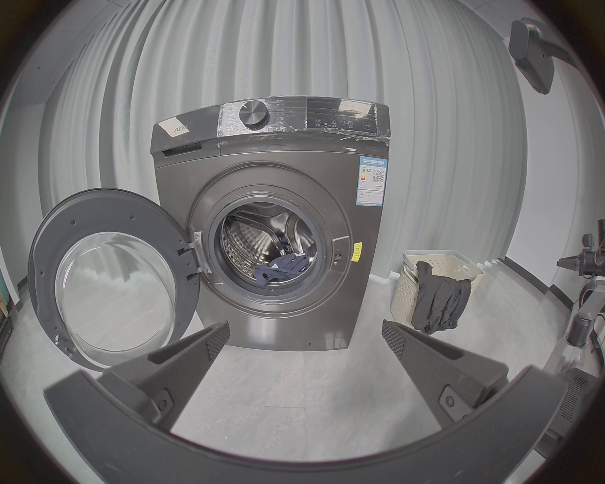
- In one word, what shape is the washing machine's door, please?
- Round
- Out of the spot at pixel (374, 132) and the spot at pixel (284, 215), which is closer in?
- The spot at pixel (374, 132)
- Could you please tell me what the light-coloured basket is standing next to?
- The basket is on the floor next to the washing machine.
- Need depth of the spot at pixel (423, 251) from the camera.
- About 71.7 cm
- Would you say the spot at pixel (379, 306) sits under 40 cm away from the camera? Answer yes or no.
- No
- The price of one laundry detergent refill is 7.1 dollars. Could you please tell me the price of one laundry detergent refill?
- 7.1 dollars
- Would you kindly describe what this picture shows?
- A gripper faces an open front-loading washing machine with dark blue fabric inside, while a basket with a dark garment draped over it sits nearby in front of pale curtains.
- What depth would a depth sensor at the camera report for the machine located at (277, 253)?
- About 75.9 cm
